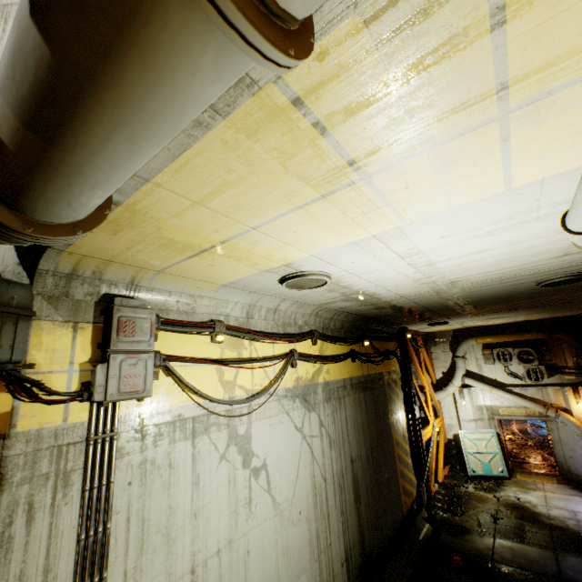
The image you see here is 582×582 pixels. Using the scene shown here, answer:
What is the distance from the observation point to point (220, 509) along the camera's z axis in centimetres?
434

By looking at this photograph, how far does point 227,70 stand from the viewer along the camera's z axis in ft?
2.67

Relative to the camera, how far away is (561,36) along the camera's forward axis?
4.29ft

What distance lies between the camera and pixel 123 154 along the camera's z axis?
1057mm

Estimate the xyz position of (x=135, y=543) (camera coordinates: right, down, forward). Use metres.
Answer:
(-1.81, 2.95, 3.40)

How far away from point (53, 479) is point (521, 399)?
17395mm

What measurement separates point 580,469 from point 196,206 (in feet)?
61.1

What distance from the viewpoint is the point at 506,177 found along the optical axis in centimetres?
235

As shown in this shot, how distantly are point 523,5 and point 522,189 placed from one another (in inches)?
69.1

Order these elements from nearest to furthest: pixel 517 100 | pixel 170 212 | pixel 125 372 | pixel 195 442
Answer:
pixel 517 100 < pixel 170 212 < pixel 125 372 < pixel 195 442

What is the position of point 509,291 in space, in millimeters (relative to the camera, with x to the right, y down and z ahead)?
(5190, 11, 6906)

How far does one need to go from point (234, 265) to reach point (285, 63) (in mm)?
3211

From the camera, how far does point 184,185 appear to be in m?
2.16

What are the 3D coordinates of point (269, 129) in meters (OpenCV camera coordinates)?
(-0.13, -0.94, 1.70)

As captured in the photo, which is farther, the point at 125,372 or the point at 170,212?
the point at 125,372

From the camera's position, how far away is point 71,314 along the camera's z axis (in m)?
3.36

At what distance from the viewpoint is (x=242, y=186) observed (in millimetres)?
2219

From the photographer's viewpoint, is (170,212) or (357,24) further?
(170,212)

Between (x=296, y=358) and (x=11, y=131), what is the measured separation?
18.9ft

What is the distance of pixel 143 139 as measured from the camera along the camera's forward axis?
1002 millimetres

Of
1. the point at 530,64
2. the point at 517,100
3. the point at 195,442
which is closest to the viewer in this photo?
the point at 530,64

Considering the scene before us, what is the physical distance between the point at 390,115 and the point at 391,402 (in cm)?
1059

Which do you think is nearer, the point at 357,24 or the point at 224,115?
the point at 357,24
